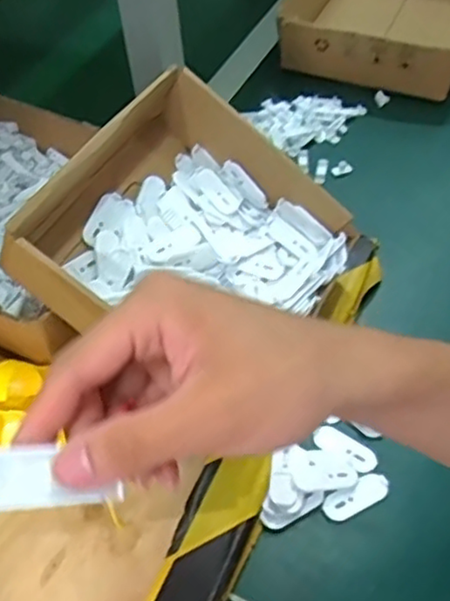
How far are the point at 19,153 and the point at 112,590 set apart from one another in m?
0.431

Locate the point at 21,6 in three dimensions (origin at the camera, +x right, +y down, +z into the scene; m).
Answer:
(-0.341, -0.493, 1.106)

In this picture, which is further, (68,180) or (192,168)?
(192,168)

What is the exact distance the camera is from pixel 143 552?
1.459 feet

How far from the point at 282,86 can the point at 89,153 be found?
400mm

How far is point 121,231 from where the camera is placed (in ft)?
1.688

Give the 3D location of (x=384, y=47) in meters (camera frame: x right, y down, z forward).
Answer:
(0.181, -0.287, 0.752)

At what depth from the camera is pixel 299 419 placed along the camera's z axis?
0.243 m

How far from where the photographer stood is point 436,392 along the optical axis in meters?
0.287

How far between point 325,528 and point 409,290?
0.779 ft

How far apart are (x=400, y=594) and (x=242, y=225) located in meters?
0.293

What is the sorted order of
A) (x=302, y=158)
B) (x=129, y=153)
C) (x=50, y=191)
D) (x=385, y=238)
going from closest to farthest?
(x=50, y=191)
(x=129, y=153)
(x=385, y=238)
(x=302, y=158)

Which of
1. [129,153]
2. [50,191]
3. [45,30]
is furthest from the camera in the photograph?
[45,30]

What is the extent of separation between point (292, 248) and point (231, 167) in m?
0.090

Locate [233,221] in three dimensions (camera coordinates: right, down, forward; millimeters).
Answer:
(7, -64, 542)

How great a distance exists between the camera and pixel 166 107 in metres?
0.558

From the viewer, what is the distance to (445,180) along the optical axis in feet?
2.281

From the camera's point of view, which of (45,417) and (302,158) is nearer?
(45,417)

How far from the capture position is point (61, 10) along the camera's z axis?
1.086 metres

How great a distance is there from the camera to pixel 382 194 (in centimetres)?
68.2

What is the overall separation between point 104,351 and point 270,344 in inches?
2.42

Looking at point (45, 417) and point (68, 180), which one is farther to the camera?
point (68, 180)

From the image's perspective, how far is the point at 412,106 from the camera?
78.7 cm
